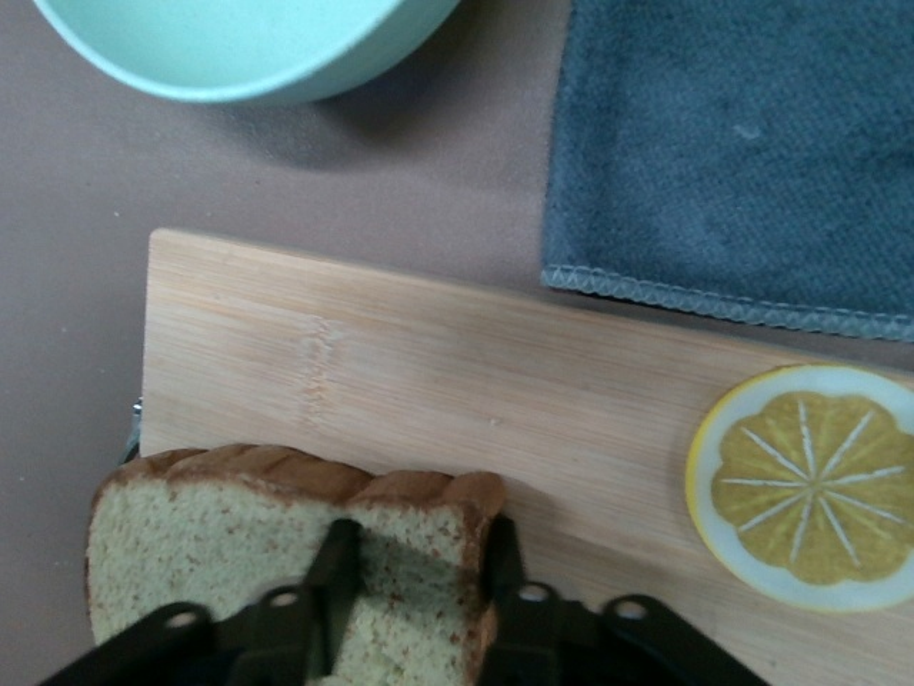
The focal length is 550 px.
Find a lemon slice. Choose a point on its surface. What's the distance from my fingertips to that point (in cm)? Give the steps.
Where the fingertips would meet: at (423, 546), depth ≈ 16.4 cm
Lemon slice: at (801, 470), depth ≈ 12.7 cm
Ahead = object depth - fingertip depth = 12.7 - 16.4 = -3.7 cm
Right of the fingertips ≈ 9.0 cm
Down from the fingertips ≈ -3.0 cm
Total distance = √(ahead² + right² + down²) = √((-3.7)² + 9.0² + (-3.0)²) = 10.2 cm
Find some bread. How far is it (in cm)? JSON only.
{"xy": [204, 528], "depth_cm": 16.9}
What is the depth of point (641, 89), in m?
0.136
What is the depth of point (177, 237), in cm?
17.9
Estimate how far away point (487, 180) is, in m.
0.155
